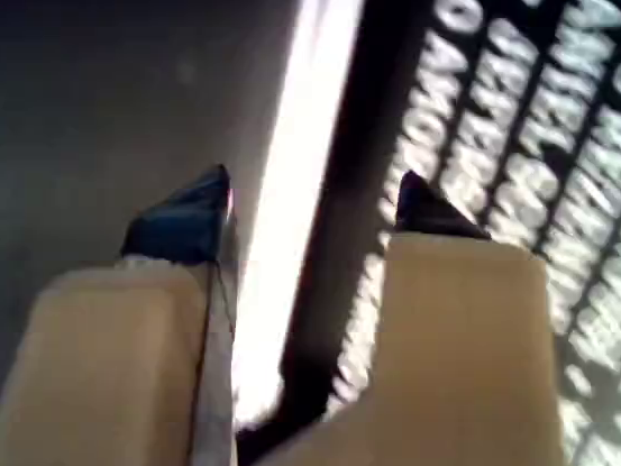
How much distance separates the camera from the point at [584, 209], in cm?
40.1

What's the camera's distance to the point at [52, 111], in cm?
28.7

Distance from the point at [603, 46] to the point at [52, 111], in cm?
33.1

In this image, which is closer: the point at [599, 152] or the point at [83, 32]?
point at [83, 32]

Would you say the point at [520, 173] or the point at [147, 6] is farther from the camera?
point at [520, 173]

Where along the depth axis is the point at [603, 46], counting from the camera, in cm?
37.1

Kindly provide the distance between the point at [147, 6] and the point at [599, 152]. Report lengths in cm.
29.7

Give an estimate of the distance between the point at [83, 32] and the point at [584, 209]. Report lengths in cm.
33.3

